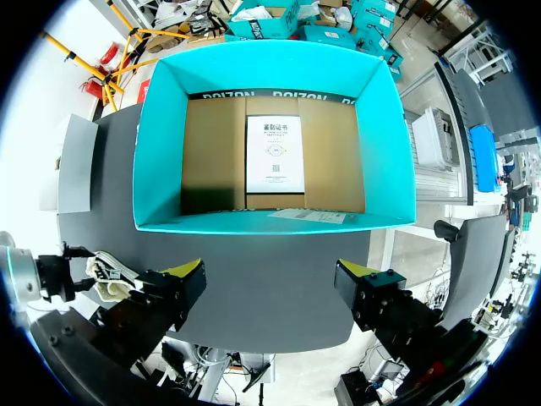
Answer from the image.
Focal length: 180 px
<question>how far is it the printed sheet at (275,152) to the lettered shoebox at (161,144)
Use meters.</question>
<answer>0.218 meters</answer>
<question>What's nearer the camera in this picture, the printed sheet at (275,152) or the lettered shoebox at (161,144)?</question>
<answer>The lettered shoebox</answer>
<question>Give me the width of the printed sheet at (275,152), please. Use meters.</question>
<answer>0.114 meters</answer>
